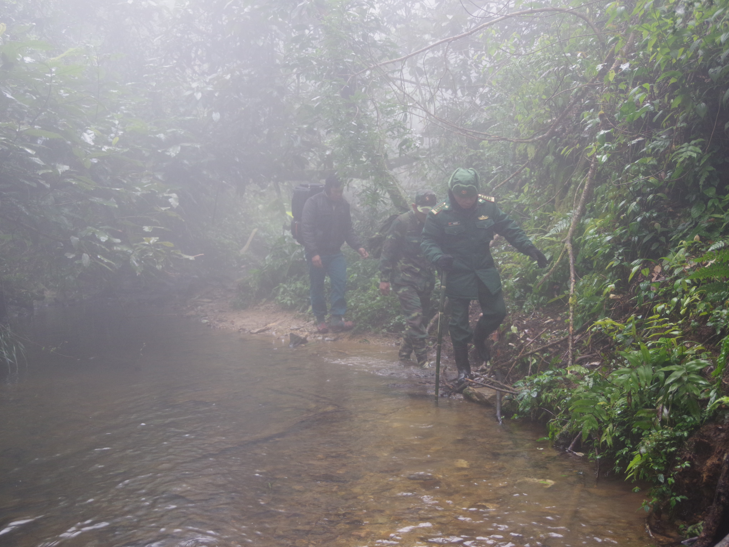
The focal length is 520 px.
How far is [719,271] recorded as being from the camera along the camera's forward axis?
125 inches

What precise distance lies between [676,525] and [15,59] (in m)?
9.42

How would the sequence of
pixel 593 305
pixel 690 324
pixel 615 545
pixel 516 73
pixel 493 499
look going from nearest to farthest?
pixel 615 545
pixel 493 499
pixel 690 324
pixel 593 305
pixel 516 73

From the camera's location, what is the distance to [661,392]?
10.0 ft

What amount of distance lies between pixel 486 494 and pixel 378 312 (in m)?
5.86

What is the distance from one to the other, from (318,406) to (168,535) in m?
2.36

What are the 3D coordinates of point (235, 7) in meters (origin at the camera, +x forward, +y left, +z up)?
(14.28, 3.55, 7.32)

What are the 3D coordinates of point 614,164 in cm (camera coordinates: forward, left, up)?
(602, -292, 127)

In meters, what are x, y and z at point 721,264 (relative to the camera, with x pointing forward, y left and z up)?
(3.32, -2.30, 0.06)

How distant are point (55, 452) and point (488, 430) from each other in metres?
3.40

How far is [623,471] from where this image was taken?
3.25 m

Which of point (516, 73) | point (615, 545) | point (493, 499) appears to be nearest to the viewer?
point (615, 545)

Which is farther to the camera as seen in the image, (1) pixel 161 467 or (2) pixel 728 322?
(1) pixel 161 467

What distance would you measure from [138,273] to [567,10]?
7595 mm

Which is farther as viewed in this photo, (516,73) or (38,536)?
(516,73)

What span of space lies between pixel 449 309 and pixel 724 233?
2.64 metres

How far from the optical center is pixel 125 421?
470cm

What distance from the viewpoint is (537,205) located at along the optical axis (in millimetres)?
7998

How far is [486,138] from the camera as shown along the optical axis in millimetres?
8026

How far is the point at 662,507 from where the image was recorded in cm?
276

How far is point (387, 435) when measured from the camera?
13.7 ft

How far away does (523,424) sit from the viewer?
171 inches

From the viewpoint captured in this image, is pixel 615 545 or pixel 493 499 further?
pixel 493 499
